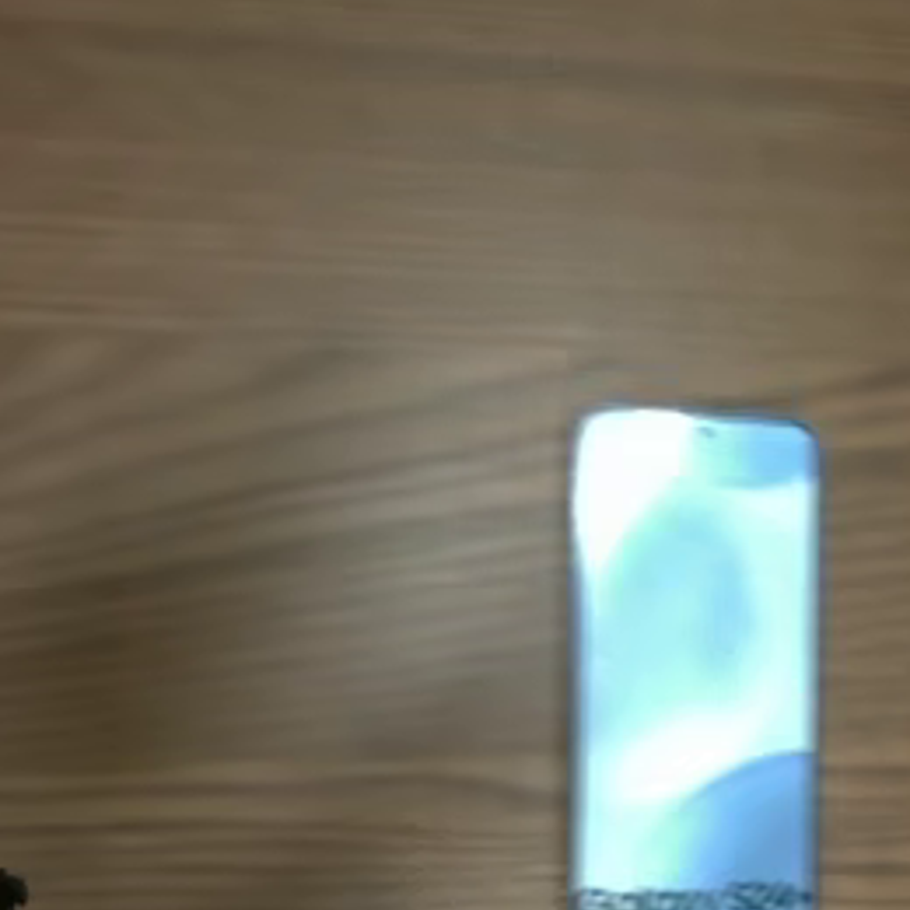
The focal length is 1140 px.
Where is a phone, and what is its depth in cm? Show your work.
Position in the image: (694, 481)
Edges: (575, 677), (817, 677)
Size in pixels = 817 - 575 = 242 px
True size ~ 7.4 cm
Depth = focal length * true size / size in pixels = 1140 * 7.4 / 242 = 34.9 cm
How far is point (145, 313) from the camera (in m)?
0.317
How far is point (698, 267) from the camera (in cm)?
35.3
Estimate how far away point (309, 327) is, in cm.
32.6
